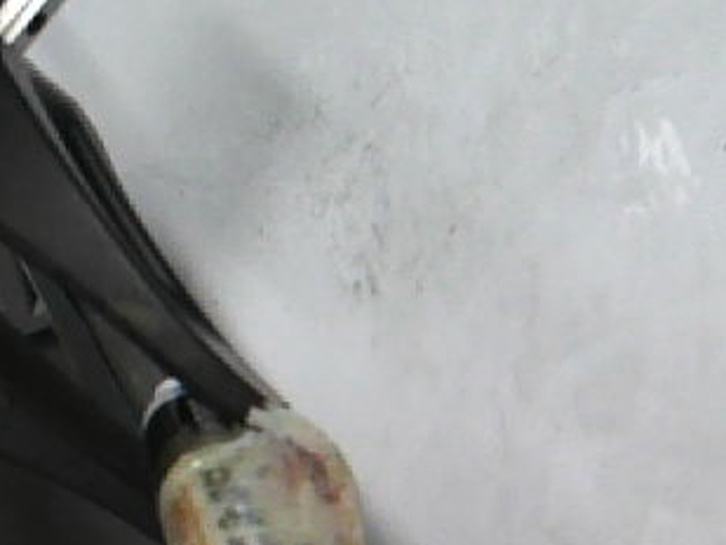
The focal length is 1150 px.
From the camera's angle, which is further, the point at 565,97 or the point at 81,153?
the point at 565,97

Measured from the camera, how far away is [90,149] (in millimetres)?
205

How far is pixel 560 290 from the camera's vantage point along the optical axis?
0.230 m

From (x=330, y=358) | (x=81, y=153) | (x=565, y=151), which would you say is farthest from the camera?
(x=330, y=358)

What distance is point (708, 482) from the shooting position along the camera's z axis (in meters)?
0.205

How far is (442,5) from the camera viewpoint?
0.856 ft

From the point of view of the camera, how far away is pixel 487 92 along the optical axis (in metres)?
0.249

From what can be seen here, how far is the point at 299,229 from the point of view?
278 mm

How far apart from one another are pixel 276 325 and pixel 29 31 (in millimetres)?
110

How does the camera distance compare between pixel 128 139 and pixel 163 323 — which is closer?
pixel 163 323

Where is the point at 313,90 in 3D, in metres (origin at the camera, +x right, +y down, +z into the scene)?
(-0.012, -0.044, 0.283)

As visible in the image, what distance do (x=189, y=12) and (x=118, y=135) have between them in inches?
1.59

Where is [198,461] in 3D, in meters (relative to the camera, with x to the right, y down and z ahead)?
(-0.022, 0.025, 0.152)

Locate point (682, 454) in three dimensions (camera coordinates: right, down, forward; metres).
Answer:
(0.058, 0.033, 0.209)

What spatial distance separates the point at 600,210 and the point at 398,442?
66 millimetres

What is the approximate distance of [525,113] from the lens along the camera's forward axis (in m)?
0.242

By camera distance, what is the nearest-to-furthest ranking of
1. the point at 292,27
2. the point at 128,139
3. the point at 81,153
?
the point at 81,153, the point at 292,27, the point at 128,139

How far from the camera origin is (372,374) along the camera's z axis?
0.257 meters

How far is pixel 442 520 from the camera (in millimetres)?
238

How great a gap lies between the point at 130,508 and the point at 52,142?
56 millimetres

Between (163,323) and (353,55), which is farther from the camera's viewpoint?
(353,55)

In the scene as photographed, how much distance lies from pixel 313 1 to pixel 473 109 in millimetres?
60

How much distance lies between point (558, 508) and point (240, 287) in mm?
104
